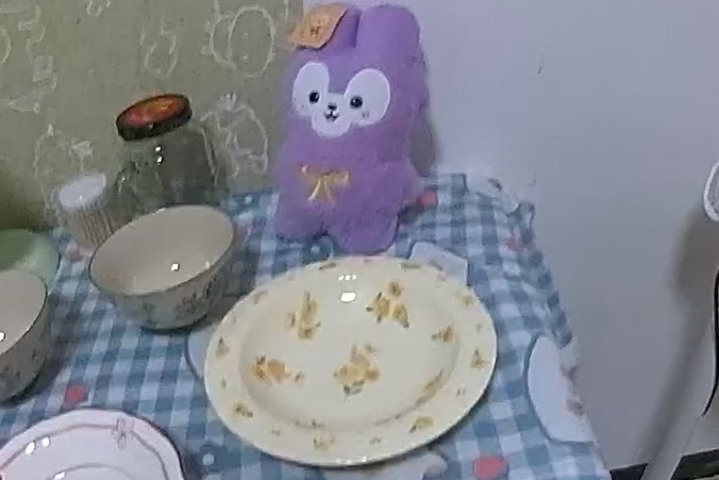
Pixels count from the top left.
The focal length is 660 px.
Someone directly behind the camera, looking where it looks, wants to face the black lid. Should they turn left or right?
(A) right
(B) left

B

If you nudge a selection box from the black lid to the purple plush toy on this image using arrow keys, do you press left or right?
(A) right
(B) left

A

